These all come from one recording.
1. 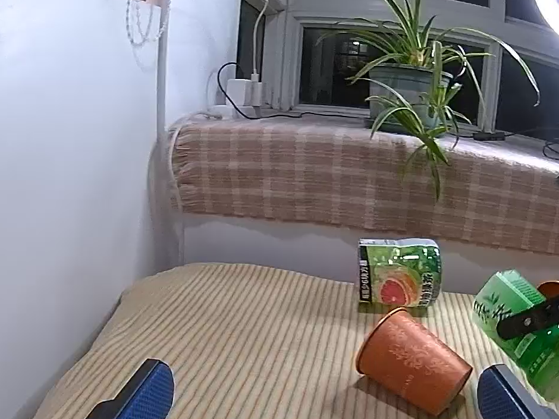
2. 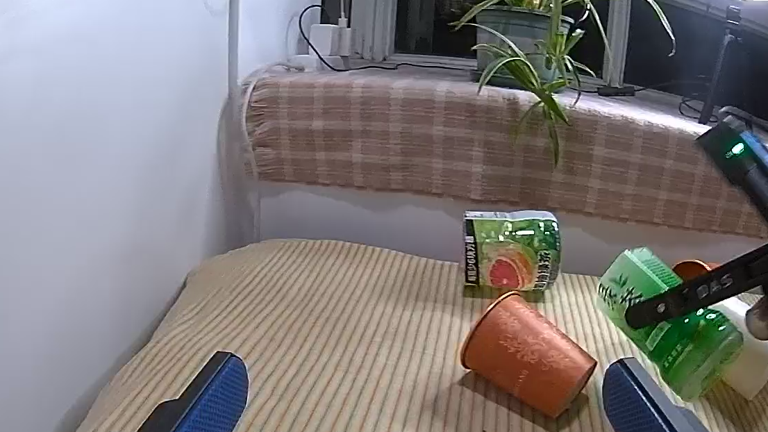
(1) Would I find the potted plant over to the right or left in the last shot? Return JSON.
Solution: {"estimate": "right"}
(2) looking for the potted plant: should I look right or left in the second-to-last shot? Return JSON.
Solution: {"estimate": "right"}
